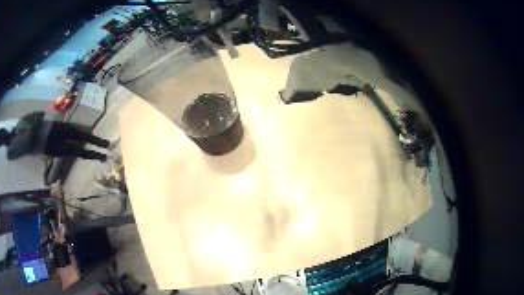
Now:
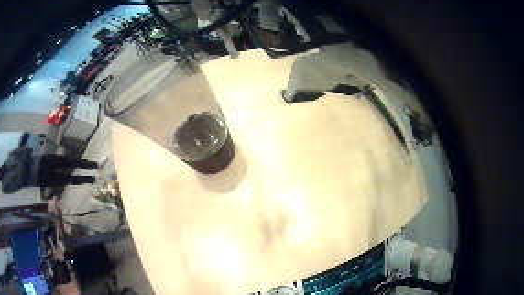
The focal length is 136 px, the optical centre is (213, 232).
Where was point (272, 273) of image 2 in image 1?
[274, 261]
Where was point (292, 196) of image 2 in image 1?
[299, 184]
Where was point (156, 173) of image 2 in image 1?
[162, 155]
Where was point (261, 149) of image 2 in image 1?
[269, 135]
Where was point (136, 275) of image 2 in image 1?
[136, 262]
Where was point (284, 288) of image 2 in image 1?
[286, 277]
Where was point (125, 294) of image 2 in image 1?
[124, 280]
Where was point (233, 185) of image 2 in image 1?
[240, 170]
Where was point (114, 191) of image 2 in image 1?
[118, 176]
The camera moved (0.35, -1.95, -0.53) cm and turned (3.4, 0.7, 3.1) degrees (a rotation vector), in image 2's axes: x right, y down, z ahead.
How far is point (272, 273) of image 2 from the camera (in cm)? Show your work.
In image 1: (274, 261)
Lens distortion: small
With the camera's turn undone = (274, 261) rotated by (-3.4, -0.7, -3.1) degrees = (275, 266)
Disparity in y = 266 - 273 = -7 px, too small to triangulate
Estimated depth ≈ 31.5 cm
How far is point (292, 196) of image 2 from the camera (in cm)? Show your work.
In image 1: (299, 184)
Lens distortion: too large to triangulate
Estimated depth ≈ 28.0 cm
